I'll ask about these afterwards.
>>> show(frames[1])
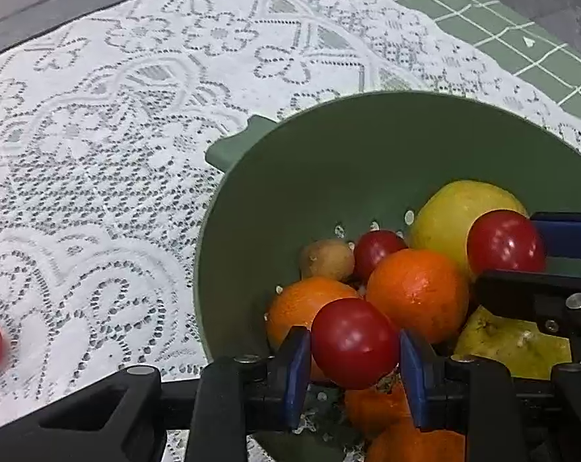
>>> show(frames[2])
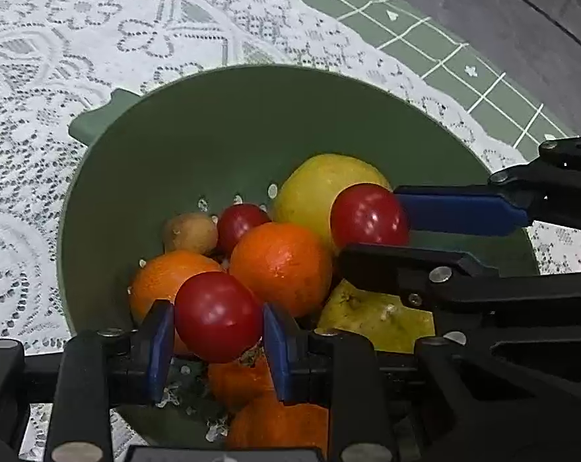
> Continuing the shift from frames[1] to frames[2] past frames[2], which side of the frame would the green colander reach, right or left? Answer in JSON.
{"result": "left"}
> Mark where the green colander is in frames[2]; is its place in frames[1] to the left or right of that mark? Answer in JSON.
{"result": "right"}
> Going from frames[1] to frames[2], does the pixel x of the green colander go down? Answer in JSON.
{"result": "yes"}
